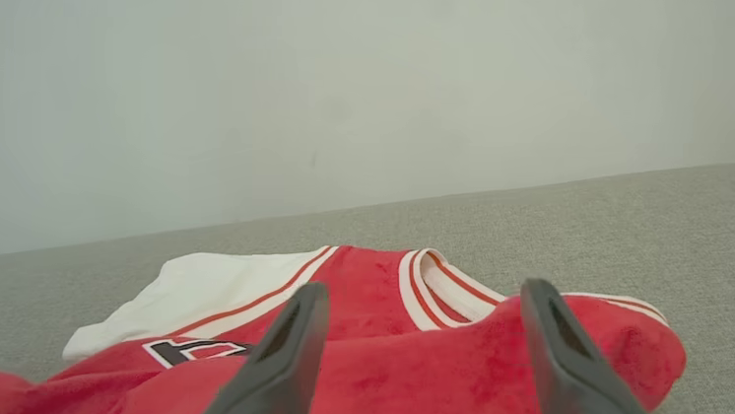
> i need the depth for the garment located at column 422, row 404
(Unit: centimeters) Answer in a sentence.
From the viewpoint of this photo, the garment located at column 422, row 404 is 14.7 cm away.
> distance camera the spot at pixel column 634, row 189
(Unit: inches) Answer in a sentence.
The depth of the spot at pixel column 634, row 189 is 15.3 in.
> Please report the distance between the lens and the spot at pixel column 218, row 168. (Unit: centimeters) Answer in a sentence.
From the viewpoint of this photo, the spot at pixel column 218, row 168 is 66.6 cm away.
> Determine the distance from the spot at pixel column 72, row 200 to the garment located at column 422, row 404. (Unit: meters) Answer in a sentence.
The straight-line distance between the spot at pixel column 72, row 200 and the garment located at column 422, row 404 is 0.697 m.
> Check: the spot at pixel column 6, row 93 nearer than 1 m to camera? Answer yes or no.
Yes.
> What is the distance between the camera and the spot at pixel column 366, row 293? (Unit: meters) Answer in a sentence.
Seen from the camera, the spot at pixel column 366, row 293 lies at a depth of 0.297 m.
